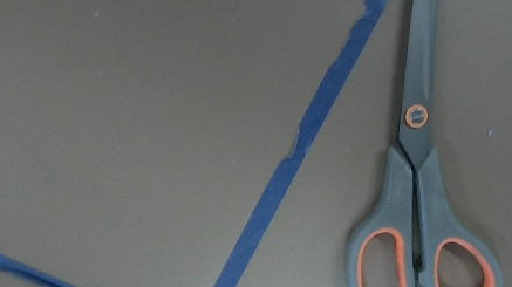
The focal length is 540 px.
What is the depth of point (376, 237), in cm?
27.8
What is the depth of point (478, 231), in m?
0.283
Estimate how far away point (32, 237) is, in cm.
26.0
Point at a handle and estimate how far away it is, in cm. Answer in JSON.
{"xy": [390, 218], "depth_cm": 26.8}
